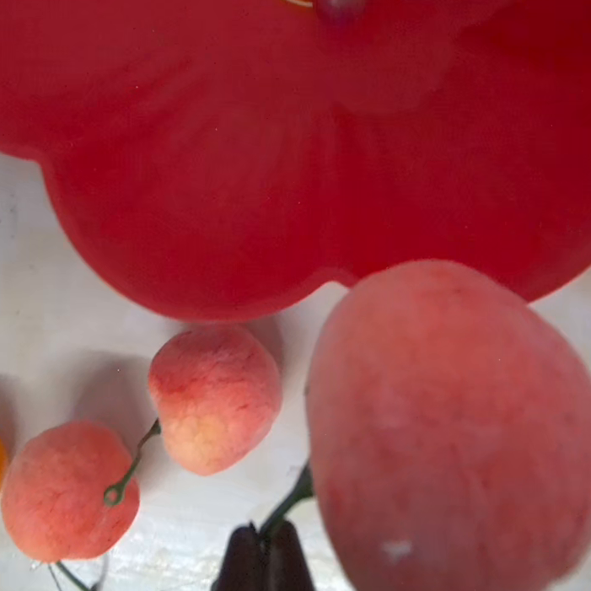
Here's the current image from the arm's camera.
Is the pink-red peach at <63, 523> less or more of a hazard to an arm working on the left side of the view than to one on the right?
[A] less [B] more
B
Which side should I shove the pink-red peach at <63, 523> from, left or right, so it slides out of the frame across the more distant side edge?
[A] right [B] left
B
